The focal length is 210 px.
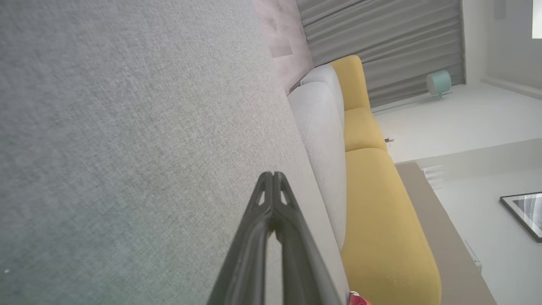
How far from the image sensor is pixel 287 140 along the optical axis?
1.102ft

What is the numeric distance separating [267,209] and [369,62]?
3.816 metres

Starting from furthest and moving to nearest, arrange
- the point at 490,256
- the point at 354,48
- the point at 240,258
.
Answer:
the point at 354,48 > the point at 490,256 > the point at 240,258

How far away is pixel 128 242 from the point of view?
11.2cm

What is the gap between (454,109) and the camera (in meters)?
2.368

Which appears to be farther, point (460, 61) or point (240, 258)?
point (460, 61)

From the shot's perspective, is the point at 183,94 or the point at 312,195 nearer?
the point at 183,94

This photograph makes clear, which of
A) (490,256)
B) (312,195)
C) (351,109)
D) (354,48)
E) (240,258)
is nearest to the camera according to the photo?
(240,258)

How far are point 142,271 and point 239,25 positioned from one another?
0.964ft

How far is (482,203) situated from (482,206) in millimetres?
39

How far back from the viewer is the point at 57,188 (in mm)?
90

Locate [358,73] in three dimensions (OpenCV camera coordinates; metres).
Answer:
(1.073, -1.085, 2.531)

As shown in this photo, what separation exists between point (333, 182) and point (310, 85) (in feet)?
2.716

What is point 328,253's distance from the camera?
1.423 ft

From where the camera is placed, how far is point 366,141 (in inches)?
68.16

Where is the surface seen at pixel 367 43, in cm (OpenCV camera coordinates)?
(145.7, -178.7, 307.7)

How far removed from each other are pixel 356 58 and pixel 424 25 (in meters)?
1.289

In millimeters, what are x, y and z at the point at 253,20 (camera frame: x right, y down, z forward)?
(-29, -233, 335)

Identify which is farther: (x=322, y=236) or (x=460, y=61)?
(x=460, y=61)

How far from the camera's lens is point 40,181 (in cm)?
8.5

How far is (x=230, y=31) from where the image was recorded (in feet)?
0.804

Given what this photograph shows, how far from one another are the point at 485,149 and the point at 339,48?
2.421 metres

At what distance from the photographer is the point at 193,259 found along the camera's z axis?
144 millimetres
